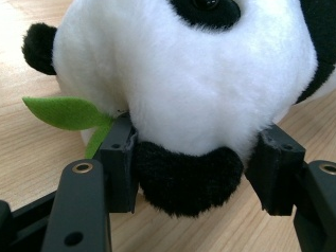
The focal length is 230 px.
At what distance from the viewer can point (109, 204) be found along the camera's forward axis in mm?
77

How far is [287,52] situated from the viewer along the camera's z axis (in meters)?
0.09

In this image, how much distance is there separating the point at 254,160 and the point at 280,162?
0.051 feet

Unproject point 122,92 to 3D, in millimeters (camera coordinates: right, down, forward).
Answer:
(-18, -13, 92)

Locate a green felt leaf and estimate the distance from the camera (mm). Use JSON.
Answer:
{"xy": [67, 111], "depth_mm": 105}

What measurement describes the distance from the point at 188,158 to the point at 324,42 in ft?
0.27

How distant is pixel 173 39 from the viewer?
0.08 metres

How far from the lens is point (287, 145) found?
0.247 feet

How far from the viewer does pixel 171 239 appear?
0.13 metres

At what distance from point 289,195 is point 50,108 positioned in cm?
10.3

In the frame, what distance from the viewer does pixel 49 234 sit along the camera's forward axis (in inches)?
1.89

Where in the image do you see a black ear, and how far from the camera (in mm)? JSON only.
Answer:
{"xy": [187, 182], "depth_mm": 79}

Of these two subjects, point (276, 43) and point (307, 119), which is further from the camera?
point (307, 119)

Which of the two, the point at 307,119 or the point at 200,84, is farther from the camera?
the point at 307,119

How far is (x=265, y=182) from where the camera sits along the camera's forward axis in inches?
3.14

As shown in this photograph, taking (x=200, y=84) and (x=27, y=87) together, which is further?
(x=27, y=87)

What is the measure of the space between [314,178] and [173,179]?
42mm

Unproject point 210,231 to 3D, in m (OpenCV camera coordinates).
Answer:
(0.025, 0.062, 0.134)

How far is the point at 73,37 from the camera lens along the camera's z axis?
0.303 feet
